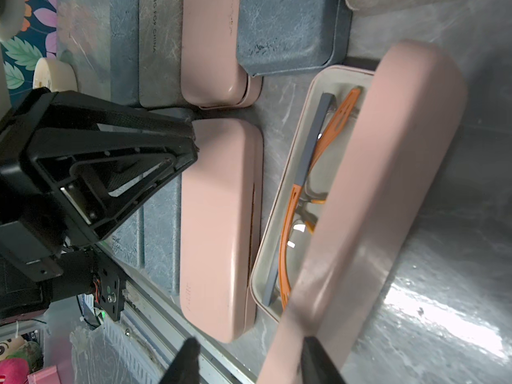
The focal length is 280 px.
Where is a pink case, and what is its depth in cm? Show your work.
Pixel: (220, 191)
Endpoints: (215, 338), (224, 118)
Size in the image = √((224 − 215)² + (338 − 118)²) = 220 px
Physical size ≈ 16.0 cm
Distance from the camera = focal length × physical size / size in the image = 280 × 16.0 / 220 = 20.4 cm
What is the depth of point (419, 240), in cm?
15.0
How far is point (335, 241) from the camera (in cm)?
9.4
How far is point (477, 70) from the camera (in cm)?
13.2
